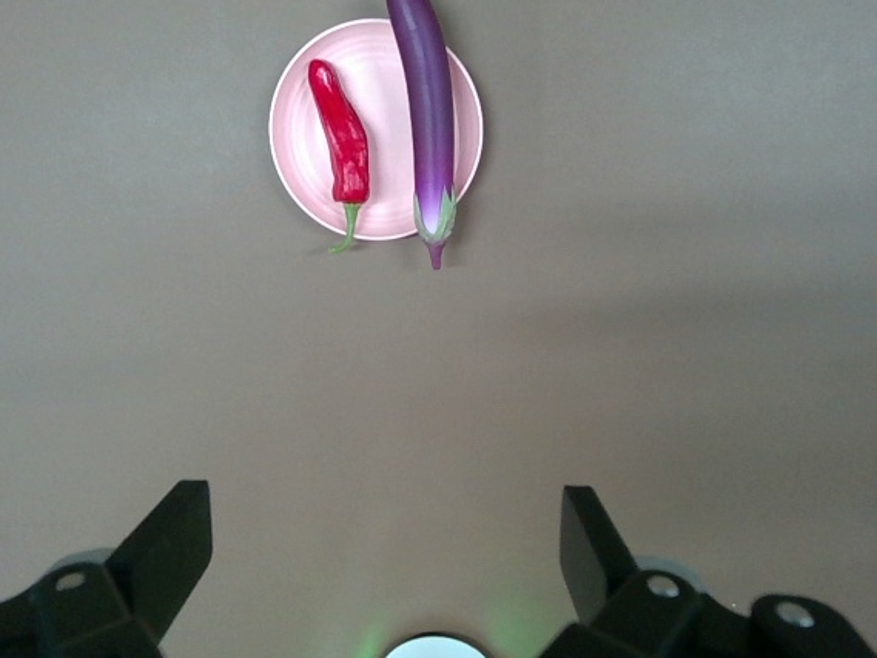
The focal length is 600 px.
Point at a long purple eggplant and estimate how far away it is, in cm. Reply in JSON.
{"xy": [416, 30], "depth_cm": 48.4}
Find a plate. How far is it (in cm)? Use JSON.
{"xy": [359, 48], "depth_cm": 54.6}
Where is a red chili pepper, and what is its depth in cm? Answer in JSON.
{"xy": [338, 117], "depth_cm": 53.2}
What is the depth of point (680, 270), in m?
0.587
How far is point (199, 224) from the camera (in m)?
0.597
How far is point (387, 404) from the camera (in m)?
0.627
